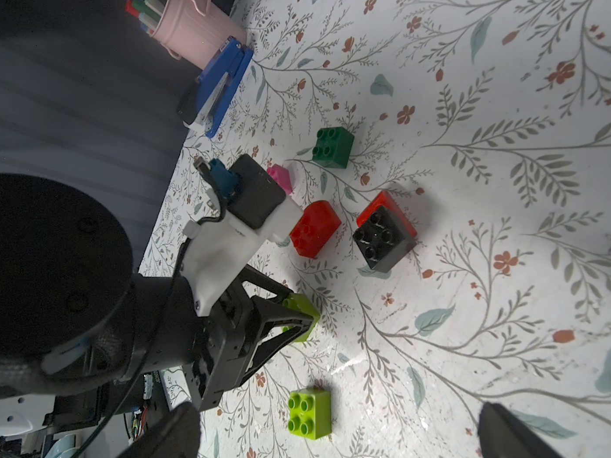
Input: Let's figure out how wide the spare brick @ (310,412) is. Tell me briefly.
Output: Around 37 mm, I'd say.
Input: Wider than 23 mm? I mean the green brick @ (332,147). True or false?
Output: True.
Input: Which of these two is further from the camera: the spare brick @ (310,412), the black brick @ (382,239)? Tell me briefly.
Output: The spare brick.
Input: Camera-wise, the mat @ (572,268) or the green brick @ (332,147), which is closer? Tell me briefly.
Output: Going with the mat.
